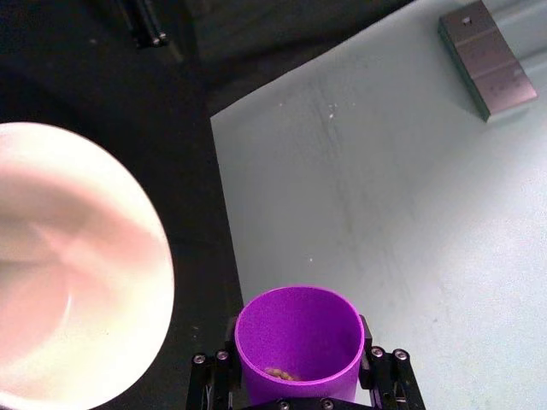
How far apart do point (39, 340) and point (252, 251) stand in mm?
614

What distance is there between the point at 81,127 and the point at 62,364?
0.21m

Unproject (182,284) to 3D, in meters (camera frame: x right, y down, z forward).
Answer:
(-0.095, 0.083, 0.355)

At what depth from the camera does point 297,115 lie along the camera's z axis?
847mm

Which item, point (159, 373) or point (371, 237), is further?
point (371, 237)

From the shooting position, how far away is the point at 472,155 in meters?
0.68

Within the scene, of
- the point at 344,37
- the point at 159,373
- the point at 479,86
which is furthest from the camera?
the point at 344,37

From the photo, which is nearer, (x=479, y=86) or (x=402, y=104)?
(x=479, y=86)

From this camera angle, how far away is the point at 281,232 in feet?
2.58

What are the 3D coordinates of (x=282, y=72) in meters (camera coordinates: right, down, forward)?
(0.022, -0.313, 0.785)

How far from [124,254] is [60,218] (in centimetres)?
4.5

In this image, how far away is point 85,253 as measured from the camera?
0.22 meters

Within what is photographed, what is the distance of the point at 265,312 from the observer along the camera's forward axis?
6.27 inches

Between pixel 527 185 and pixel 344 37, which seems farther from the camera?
pixel 344 37

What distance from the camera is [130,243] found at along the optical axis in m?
0.22

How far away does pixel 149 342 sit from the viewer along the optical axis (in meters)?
0.18

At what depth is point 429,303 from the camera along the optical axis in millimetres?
645

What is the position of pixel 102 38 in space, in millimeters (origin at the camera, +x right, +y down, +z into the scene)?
(-185, -181, 361)

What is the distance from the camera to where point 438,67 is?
2.461ft

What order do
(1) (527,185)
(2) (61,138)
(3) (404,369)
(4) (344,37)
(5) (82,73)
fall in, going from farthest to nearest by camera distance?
(4) (344,37) → (1) (527,185) → (5) (82,73) → (2) (61,138) → (3) (404,369)

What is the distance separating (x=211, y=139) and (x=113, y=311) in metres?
0.38

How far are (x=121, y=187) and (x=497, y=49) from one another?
2.608 ft

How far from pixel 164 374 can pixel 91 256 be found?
0.14 metres
